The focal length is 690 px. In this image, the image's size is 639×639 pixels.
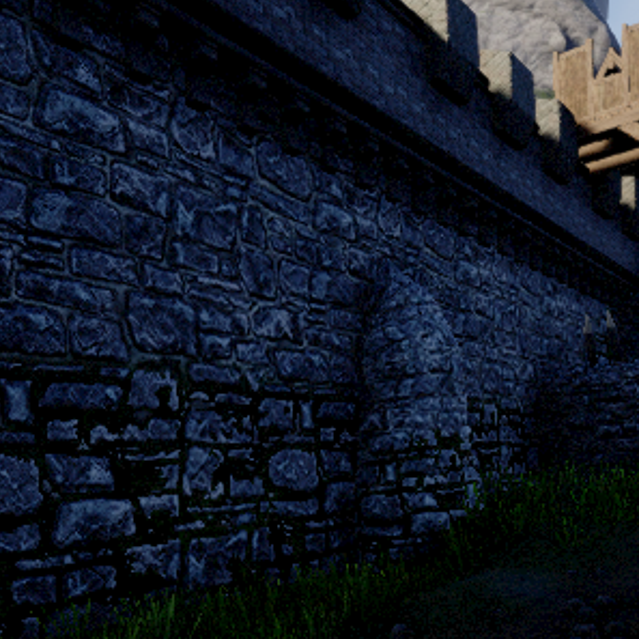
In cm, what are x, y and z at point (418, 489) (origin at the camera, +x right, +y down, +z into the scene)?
(176, 306, 1193)

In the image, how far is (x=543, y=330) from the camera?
65.8 ft

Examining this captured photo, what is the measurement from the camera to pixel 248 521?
402 inches

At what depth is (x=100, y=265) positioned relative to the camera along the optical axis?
910 centimetres

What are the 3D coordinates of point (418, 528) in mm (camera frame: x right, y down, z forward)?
(1747, 3713, 11696)

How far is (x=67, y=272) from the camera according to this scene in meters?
8.73

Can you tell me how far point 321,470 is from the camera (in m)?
11.7

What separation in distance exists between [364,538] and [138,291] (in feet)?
19.2

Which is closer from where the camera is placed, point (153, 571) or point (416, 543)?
point (153, 571)

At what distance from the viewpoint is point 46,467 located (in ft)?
26.1

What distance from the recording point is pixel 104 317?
8.99 meters

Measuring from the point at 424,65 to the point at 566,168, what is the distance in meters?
6.94

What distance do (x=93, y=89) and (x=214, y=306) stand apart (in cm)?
312

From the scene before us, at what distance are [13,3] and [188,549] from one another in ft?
22.9

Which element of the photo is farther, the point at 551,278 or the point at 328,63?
the point at 551,278

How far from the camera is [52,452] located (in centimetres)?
807

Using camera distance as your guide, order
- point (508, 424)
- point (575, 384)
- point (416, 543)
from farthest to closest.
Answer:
point (575, 384)
point (508, 424)
point (416, 543)

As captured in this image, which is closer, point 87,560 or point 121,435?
point 87,560

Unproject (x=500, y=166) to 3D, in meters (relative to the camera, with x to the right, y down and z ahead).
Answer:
(4.40, -3.53, 17.79)

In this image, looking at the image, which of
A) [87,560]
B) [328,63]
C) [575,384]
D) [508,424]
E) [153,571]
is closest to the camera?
[87,560]

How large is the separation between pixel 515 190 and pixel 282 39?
855cm

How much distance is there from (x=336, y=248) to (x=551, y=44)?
274 ft

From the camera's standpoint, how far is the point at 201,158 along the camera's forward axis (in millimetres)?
10801
